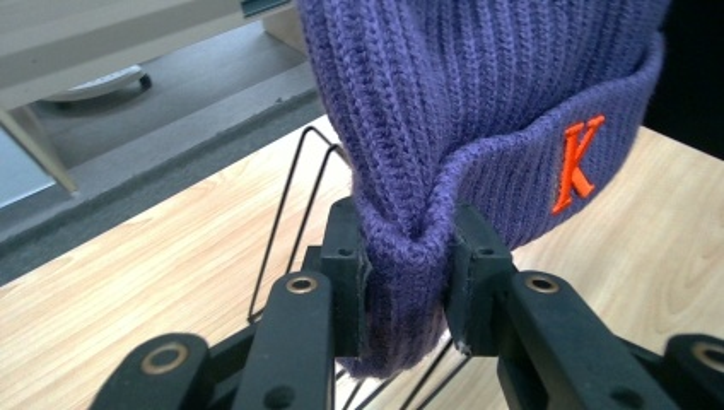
(1) Which is nearer to the camera, would you say: the knit @ (410,248) or the point at (687,175)?
Solution: The knit @ (410,248).
(2) Which is more close to camera, the point at (110,122) or the point at (644,255)?
Solution: The point at (644,255).
(3) What's the distance from my viewpoint to the point at (603,318)?
Solution: 342 mm.
(4) Measure how much further back the point at (465,228) is relative to the point at (313,390).
Solution: 39 mm.
(5) How far does the point at (603,318) sit from the point at (110,122)?
Solution: 1748 mm.
